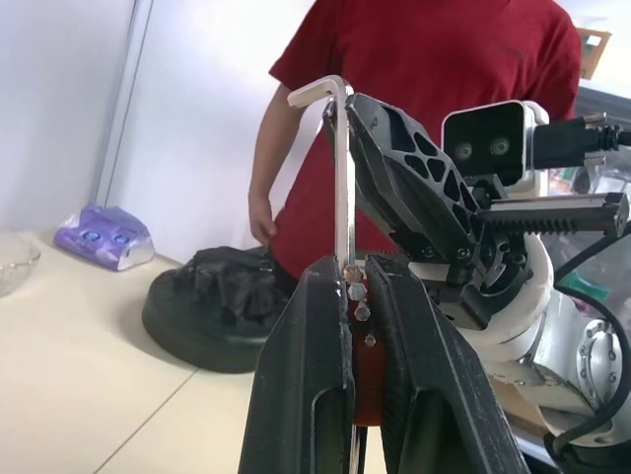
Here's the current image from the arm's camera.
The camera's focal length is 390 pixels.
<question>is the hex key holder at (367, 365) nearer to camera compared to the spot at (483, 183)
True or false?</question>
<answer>true</answer>
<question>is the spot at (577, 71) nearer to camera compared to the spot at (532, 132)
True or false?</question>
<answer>false</answer>
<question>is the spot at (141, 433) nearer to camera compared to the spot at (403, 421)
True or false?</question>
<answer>false</answer>
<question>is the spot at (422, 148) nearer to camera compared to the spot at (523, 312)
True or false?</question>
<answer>true</answer>
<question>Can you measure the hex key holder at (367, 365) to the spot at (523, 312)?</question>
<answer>~0.130 m</answer>
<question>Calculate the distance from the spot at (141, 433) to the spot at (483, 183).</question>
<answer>~0.337 m</answer>
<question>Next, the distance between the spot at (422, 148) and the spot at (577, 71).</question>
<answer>~0.729 m</answer>
